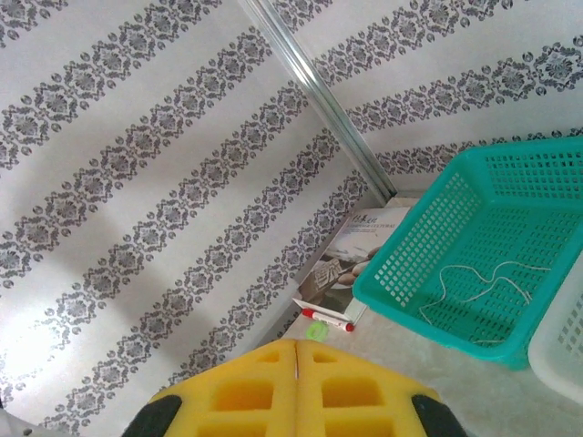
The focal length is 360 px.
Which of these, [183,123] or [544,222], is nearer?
[544,222]

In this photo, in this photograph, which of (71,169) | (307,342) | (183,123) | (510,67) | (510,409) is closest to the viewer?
(307,342)

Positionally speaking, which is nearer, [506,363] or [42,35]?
[506,363]

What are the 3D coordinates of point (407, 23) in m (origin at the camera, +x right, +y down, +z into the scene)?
(0.184, -0.317, 0.565)

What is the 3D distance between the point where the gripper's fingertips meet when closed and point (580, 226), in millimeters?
445

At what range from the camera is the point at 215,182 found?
741mm

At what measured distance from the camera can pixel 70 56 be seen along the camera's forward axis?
0.599 meters

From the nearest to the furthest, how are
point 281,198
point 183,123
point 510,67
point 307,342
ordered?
point 307,342, point 510,67, point 183,123, point 281,198

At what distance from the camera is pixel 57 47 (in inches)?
23.20

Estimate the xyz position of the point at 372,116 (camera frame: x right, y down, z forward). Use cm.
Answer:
(17.7, -23.2, 78.7)

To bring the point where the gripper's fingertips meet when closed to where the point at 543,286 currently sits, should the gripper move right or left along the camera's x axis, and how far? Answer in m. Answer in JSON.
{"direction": "right", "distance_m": 0.265}

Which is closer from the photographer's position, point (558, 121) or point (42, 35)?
point (558, 121)

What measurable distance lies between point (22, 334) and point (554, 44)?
91.0cm

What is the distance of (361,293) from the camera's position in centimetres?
54.9

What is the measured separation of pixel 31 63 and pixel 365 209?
693 mm

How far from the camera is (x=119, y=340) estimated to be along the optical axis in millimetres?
679

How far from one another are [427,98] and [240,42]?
0.392 m

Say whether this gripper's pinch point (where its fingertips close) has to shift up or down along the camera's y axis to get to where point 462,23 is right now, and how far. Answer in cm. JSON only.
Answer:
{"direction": "up", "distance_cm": 32.2}

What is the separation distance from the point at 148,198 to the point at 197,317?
0.865 feet

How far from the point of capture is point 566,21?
429mm

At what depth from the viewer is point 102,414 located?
676mm

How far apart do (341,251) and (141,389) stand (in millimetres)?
494

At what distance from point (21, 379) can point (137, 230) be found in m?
0.314

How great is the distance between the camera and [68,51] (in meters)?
0.597

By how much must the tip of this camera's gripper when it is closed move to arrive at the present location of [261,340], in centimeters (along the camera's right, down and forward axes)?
(-6.9, 23.3, 72.3)

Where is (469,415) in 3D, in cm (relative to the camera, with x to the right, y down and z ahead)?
(21.5, 23.4, 42.9)

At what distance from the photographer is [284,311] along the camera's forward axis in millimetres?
838
